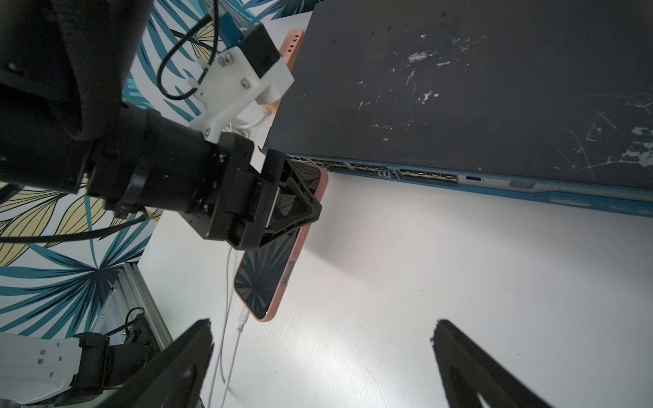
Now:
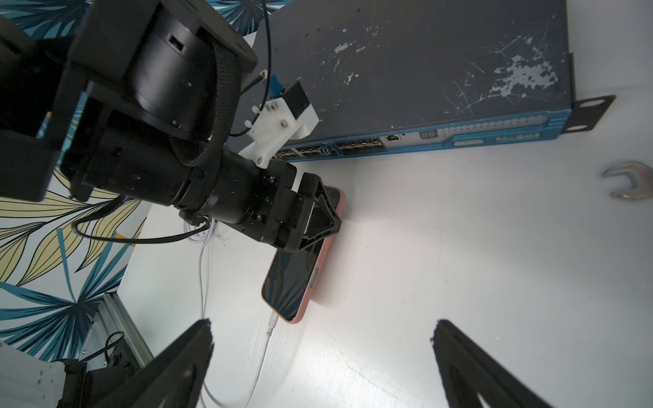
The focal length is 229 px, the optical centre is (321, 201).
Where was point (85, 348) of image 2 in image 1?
[104, 313]
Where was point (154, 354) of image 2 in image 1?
[174, 338]
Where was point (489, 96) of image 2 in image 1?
[621, 161]
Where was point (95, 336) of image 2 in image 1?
[114, 304]
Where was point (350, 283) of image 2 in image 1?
[399, 324]
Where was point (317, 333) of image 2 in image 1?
[354, 368]
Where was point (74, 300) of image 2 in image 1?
[97, 266]
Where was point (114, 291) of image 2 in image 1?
[135, 261]
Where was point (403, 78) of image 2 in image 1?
[499, 112]
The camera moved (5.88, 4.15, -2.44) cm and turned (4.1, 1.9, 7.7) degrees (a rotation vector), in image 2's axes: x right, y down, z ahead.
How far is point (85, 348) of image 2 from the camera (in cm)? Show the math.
Same point in image 1: (104, 313)
Lens distortion: small, but non-square pixels can throw off triangulation
Depth: about 60.8 cm
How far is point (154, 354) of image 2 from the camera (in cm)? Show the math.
Same point in image 1: (174, 338)
Lens distortion: small, but non-square pixels can throw off triangulation
Depth: about 43.7 cm
